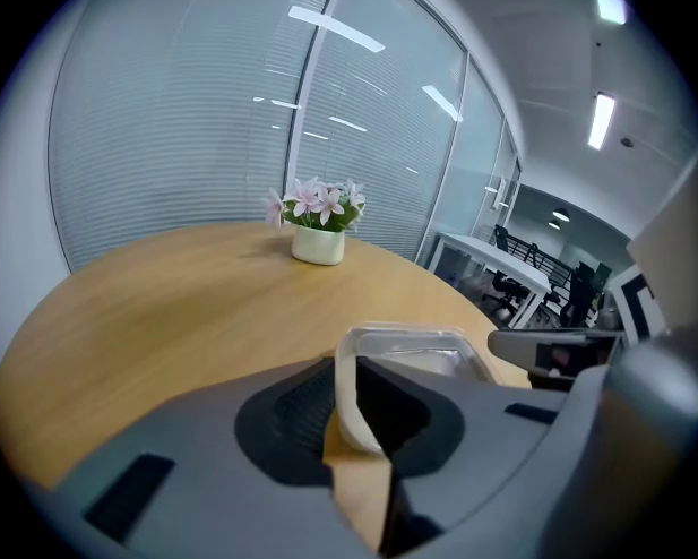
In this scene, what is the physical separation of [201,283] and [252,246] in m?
0.190

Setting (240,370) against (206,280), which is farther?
(206,280)

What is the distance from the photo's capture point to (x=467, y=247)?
3.839 ft

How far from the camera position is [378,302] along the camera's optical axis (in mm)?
297

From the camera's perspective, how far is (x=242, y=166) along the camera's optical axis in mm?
498

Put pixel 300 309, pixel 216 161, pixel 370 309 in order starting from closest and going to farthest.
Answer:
pixel 300 309 → pixel 370 309 → pixel 216 161

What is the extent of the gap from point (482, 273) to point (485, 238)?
0.681 meters

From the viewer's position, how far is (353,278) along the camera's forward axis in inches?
13.93

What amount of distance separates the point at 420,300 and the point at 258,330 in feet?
0.963

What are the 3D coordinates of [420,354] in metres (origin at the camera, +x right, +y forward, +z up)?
(0.077, 0.169, -0.081)

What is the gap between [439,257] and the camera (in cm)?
143.7

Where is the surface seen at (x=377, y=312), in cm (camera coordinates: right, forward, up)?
(4.6, 27.2, -5.4)

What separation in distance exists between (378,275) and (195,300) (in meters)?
0.354

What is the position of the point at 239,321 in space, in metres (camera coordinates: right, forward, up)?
(-0.139, 0.193, -0.055)

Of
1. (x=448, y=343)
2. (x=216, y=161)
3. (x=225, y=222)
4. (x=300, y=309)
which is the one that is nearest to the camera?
(x=448, y=343)

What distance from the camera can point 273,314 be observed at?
0.721 feet

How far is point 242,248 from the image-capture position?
0.376 metres

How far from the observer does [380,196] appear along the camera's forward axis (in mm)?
893

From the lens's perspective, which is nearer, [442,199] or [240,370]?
[240,370]

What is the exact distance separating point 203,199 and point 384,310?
71.2cm

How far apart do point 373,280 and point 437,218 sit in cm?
123.7

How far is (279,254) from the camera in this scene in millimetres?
388

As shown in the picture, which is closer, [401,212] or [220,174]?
[220,174]
